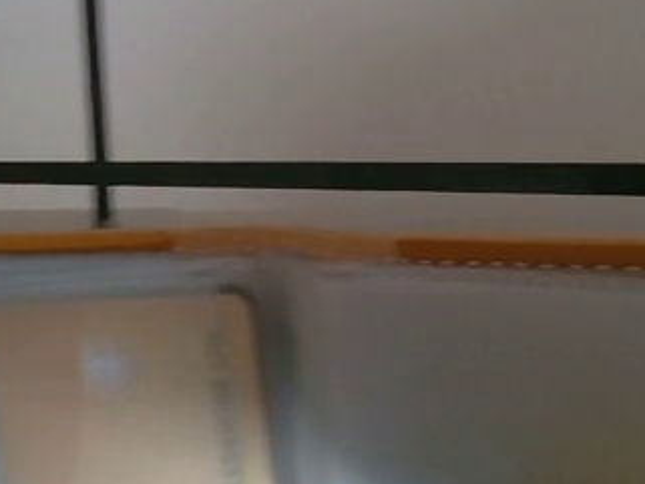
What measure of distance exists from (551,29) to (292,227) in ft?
0.147

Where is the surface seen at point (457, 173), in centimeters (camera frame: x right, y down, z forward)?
(1.8, -0.9, 10.7)

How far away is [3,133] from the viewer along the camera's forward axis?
0.139 meters

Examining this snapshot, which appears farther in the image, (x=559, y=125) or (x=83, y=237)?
(x=83, y=237)

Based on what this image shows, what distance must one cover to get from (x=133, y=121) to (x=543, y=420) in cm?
7.7

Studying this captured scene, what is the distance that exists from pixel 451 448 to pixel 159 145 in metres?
0.065

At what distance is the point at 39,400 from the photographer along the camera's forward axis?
0.131 meters

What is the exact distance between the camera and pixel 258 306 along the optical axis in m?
0.114

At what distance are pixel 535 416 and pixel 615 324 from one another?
14mm

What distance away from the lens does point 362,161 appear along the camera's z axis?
0.369 ft

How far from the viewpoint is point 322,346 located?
0.110 metres

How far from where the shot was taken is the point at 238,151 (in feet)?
0.395

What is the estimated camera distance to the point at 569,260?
103 millimetres

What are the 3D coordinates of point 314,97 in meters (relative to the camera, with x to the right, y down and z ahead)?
(-0.001, -0.021, 0.114)

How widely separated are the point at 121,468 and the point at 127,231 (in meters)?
0.038

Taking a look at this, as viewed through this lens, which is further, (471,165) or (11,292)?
(11,292)

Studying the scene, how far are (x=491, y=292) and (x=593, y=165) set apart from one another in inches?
0.81

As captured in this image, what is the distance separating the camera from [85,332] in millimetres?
125

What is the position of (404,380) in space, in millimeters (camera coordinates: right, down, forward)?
(11, 18, 103)

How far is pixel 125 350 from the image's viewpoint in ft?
0.401

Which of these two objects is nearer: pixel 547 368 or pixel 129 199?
pixel 547 368
